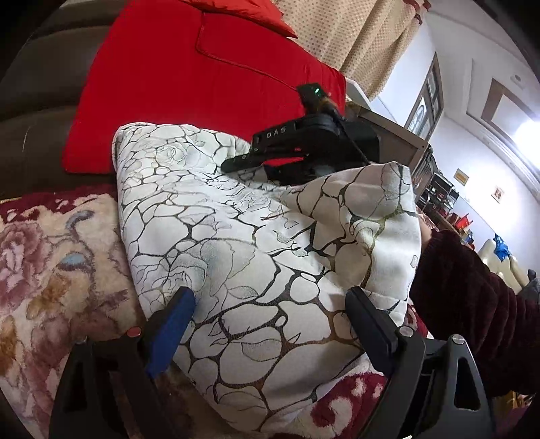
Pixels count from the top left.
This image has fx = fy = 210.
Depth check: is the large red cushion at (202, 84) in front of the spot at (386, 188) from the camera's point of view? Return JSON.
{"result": false}

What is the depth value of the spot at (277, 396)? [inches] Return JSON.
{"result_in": 3.2}

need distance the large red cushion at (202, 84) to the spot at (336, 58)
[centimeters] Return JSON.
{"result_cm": 85.8}

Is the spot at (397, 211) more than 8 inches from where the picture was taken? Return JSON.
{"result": false}

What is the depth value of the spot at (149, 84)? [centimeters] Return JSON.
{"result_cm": 31.5}

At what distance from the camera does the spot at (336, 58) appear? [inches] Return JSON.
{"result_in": 30.7}

